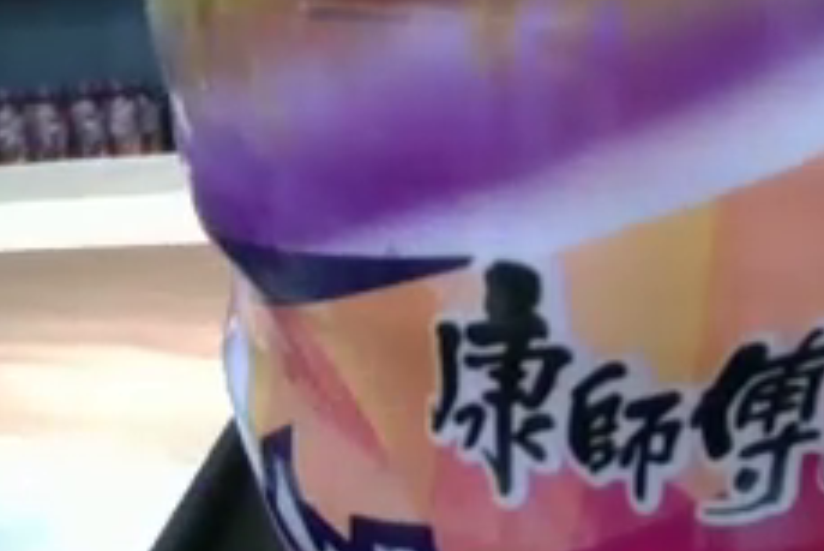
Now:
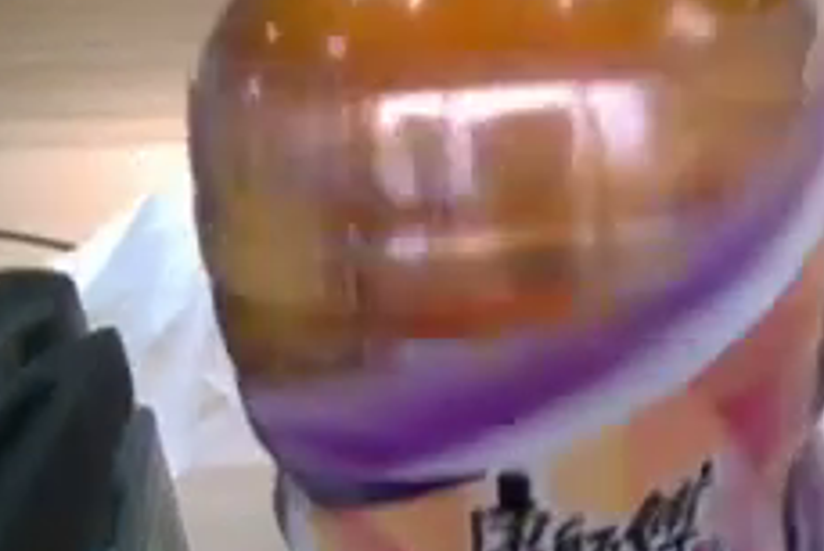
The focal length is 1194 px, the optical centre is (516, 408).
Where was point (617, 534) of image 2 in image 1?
moved
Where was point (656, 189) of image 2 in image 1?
moved
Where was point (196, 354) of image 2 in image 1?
out of view
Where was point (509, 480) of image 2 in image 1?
moved
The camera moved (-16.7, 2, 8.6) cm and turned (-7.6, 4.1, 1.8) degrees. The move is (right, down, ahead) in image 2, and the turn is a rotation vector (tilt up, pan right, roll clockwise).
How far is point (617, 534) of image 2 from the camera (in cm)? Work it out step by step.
Match in image 1: it moved, so can't triangulate
Estimated depth ≈ 11.2 cm
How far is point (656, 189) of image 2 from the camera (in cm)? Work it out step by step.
Match in image 1: it moved, so can't triangulate
Estimated depth ≈ 9.9 cm
